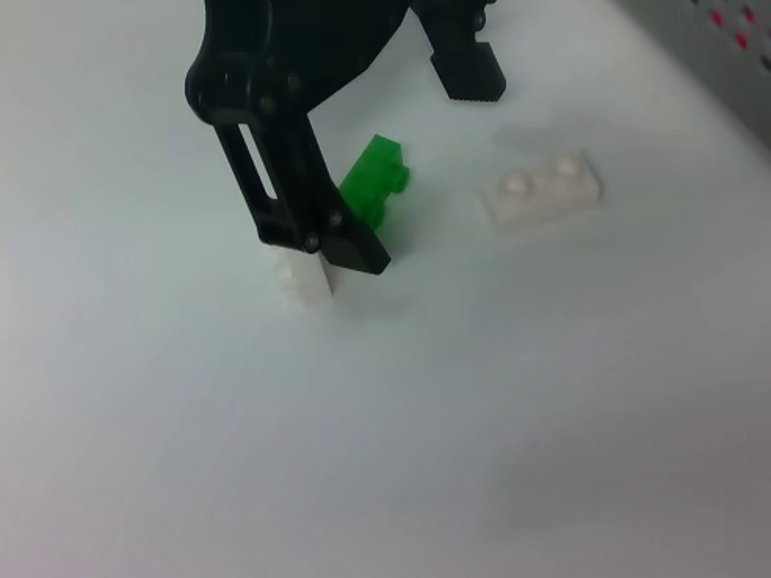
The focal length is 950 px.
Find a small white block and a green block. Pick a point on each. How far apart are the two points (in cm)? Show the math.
Small white block: pixel (560, 187), depth: about 28.6 cm
Green block: pixel (380, 174), depth: about 29.5 cm
Gap across the image: about 5.3 cm
Depth gap = 29.5 - 28.6 = 0.9 cm
Total distance = sqrt(gap across the image^2 + depth gap^2) = sqrt(5.3^2 + 0.9^2) = 5.4 cm
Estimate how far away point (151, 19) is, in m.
0.376
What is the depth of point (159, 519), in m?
0.266
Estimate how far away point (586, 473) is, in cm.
24.7
